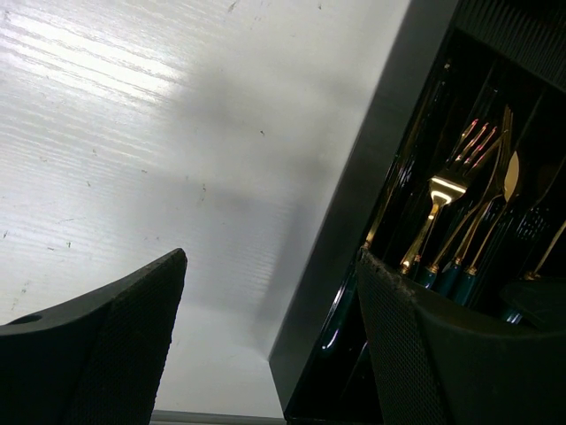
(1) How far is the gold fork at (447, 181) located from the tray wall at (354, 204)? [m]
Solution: My estimate is 0.060 m.
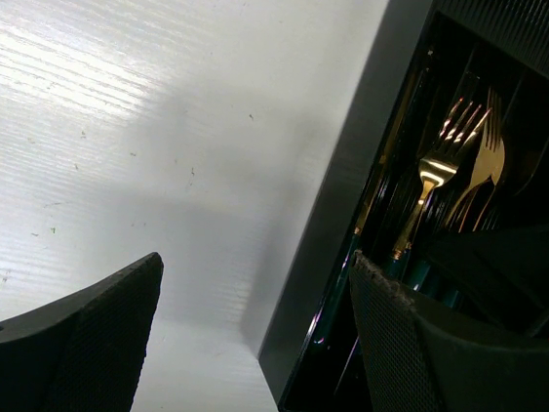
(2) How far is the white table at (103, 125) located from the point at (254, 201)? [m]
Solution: My estimate is 0.098 m.
